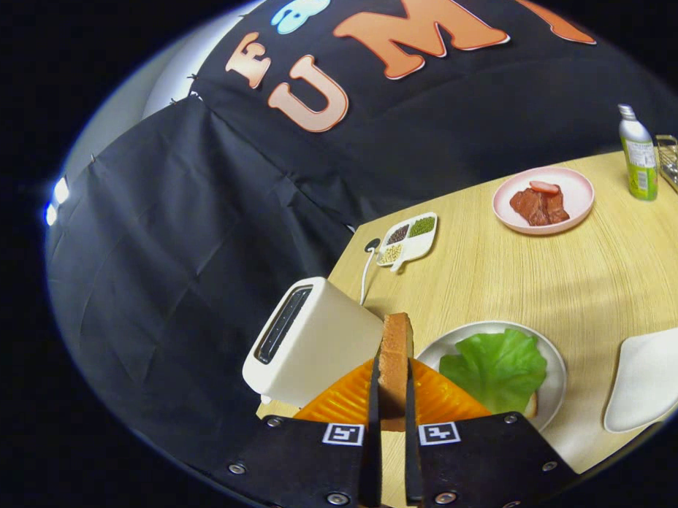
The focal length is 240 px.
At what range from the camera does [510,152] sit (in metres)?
0.462

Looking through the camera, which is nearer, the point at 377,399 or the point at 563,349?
the point at 377,399

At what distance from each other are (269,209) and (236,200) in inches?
7.14

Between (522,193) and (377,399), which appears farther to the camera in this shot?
(522,193)

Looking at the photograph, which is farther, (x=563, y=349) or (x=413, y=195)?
(x=413, y=195)

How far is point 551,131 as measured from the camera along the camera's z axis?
0.332m

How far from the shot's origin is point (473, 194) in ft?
1.744

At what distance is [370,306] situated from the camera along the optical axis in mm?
496

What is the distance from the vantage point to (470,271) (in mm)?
364

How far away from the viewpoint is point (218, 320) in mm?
900

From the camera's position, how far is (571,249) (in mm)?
226

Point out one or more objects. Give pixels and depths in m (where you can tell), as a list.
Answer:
- white cord (365, 271)
- green bottle (638, 156)
- leafy greens (496, 366): 0.195 m
- toaster (306, 341): 0.292 m
- white plate (554, 371): 0.135 m
- white tray (653, 378)

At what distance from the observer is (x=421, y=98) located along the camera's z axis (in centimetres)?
49.3

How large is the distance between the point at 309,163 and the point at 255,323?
2.745ft

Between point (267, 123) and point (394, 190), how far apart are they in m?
0.687

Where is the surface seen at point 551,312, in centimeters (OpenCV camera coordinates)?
(25.7, 8.3, 20.0)

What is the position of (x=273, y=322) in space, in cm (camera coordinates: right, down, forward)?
(-10.4, 11.7, 34.4)

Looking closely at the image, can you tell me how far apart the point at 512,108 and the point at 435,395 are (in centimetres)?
66.8
